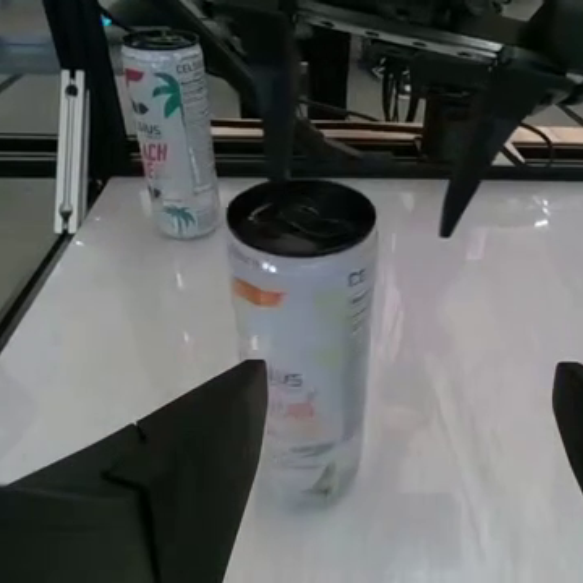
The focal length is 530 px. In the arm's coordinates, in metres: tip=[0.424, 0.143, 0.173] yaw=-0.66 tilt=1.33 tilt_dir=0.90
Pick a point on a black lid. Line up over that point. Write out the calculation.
Black lid: pixel (295, 217)
Spot straight below the gripper: below the image
Gap right in the image ≈ -0.034 m
Gap up in the image ≈ 0.088 m
Image right, in the arm's axes = (cos(yaw), sin(yaw)) = (cos(-0.66), sin(-0.66)) = (0.790, -0.613)
Image up, in the arm's axes = (-sin(yaw), cos(yaw)) = (0.613, 0.790)
Move = gap right · image right + gap up · image up = -0.034 · (0.790, -0.613) + 0.088 · (0.613, 0.790) = (0.027, 0.090) m
New position = tip + move = (0.424, 0.143) + (0.027, 0.090) = (0.451, 0.233) m
Distance to move = √(0.027² + 0.090²) = 0.094 m
Lined up before the move (within 0.02 m)? 0.094 ≥ 0.02, so no
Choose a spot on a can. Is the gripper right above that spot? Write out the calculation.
Can: pixel (165, 75)
Spot straight below the gripper: below the image
Gap right in the image ≈ -0.151 m
Gap up in the image ≈ 0.319 m
Image right, in the arm's axes = (cos(yaw), sin(yaw)) = (cos(-0.66), sin(-0.66)) = (0.790, -0.613)
Image up, in the arm's axes = (-sin(yaw), cos(yaw)) = (0.613, 0.790)
Move = gap right · image right + gap up · image up = -0.151 · (0.790, -0.613) + 0.319 · (0.613, 0.790) = (0.076, 0.345) m
New position = tip + move = (0.424, 0.143) + (0.076, 0.345) = (0.500, 0.488) m
Distance to move = √(0.076² + 0.345²) = 0.353 m
Lined up (within 0.02 m)? 0.353 ≥ 0.02, so no
